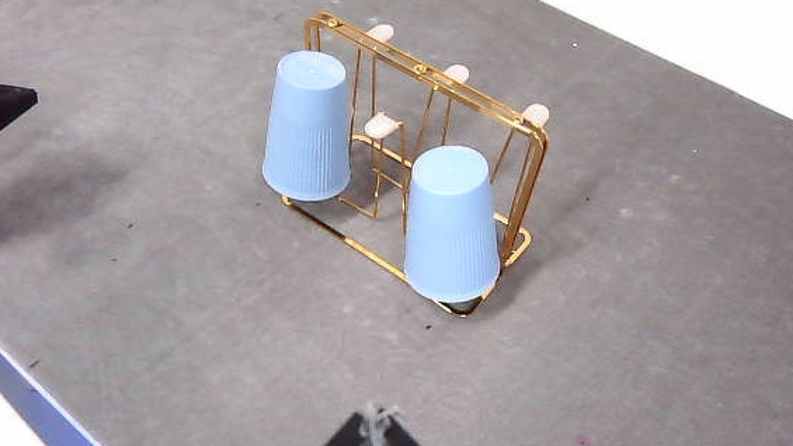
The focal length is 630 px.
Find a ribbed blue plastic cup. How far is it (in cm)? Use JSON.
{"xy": [305, 159], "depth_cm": 52.3}
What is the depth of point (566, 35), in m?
0.81
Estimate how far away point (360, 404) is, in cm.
51.2
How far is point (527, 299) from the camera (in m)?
0.58
